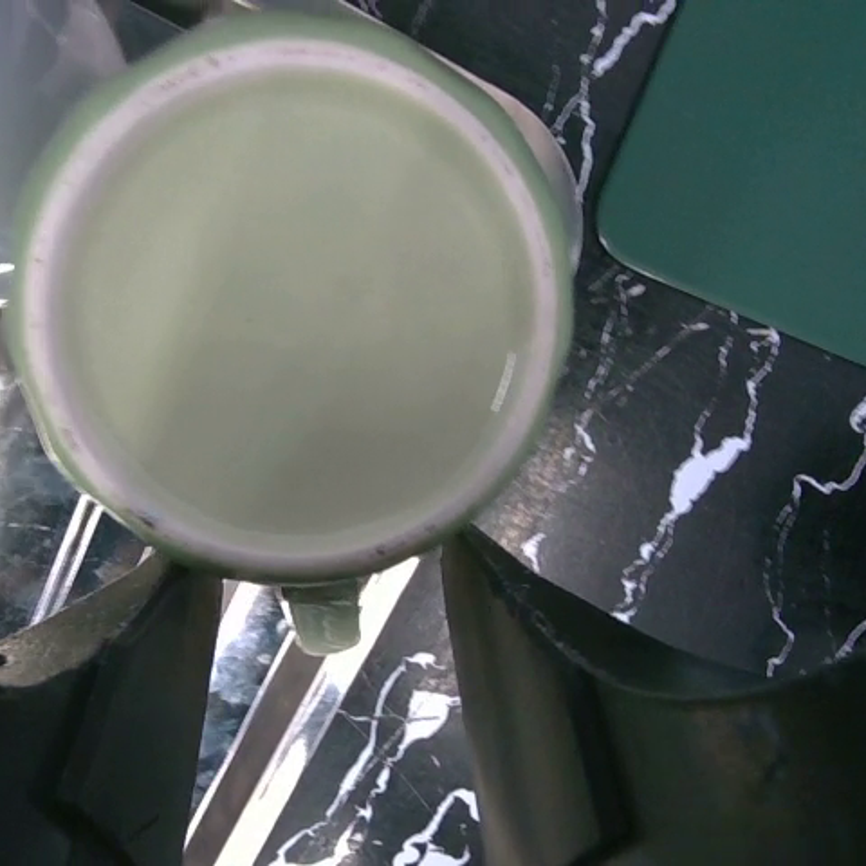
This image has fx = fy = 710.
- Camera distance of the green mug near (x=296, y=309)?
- 94 mm
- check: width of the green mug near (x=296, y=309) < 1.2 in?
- no
